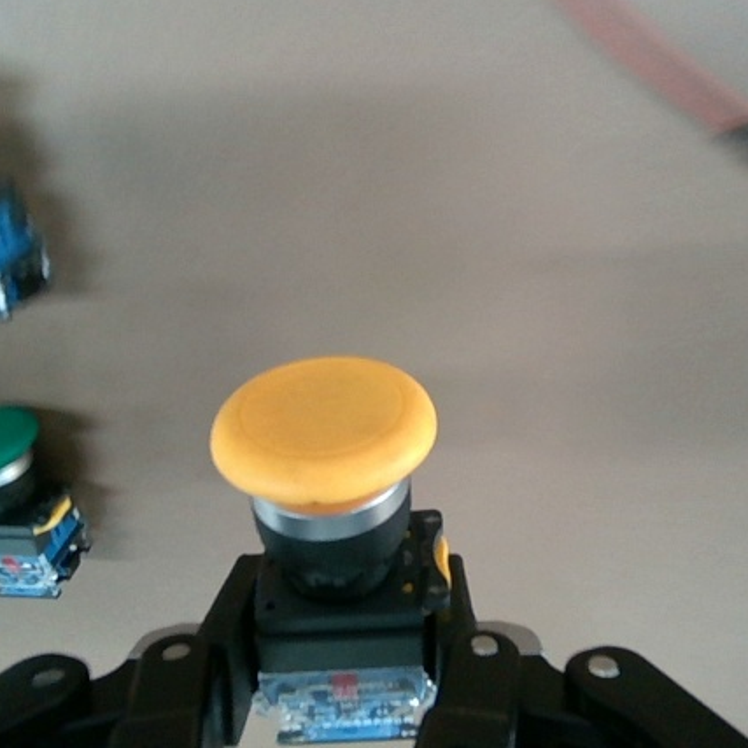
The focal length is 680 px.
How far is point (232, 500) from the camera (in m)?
0.288
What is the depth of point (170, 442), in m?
0.277
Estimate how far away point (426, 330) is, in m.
0.243
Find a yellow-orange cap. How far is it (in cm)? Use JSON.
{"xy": [319, 433], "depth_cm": 11.3}
